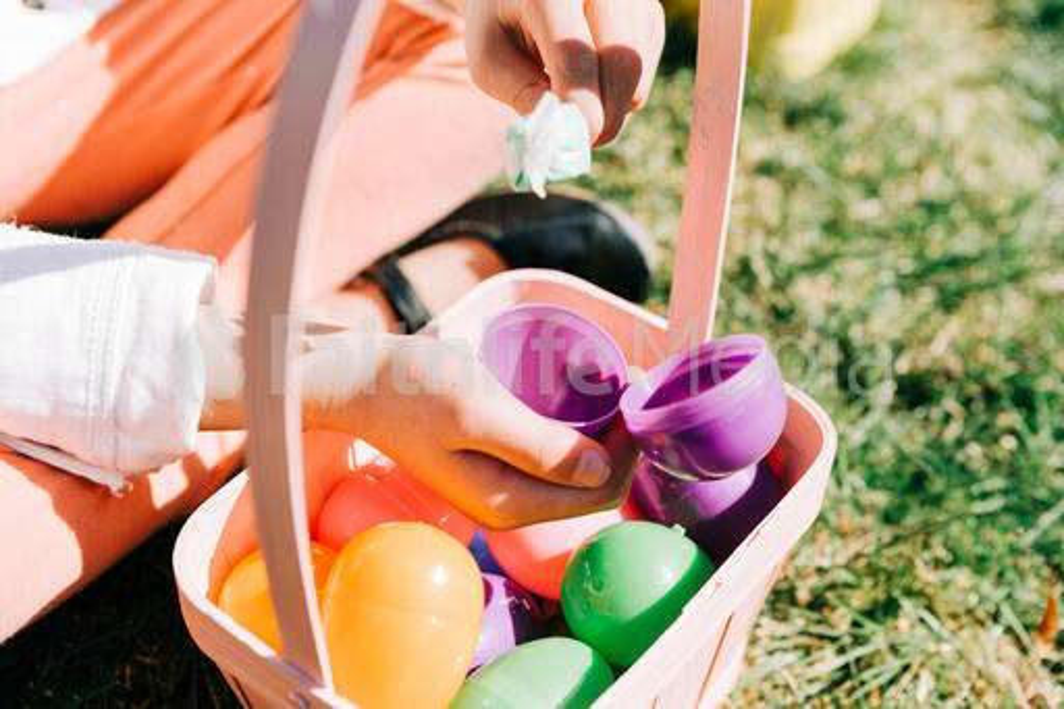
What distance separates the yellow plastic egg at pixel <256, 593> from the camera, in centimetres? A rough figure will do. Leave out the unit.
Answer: 42
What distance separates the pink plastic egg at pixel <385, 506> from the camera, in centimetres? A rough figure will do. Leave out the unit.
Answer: 46
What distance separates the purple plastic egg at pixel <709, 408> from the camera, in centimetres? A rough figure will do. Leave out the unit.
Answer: 41
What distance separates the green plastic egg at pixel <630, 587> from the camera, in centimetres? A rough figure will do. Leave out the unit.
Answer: 42
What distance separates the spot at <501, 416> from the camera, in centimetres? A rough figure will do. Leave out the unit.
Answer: 41
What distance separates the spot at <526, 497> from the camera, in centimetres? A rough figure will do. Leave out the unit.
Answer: 42
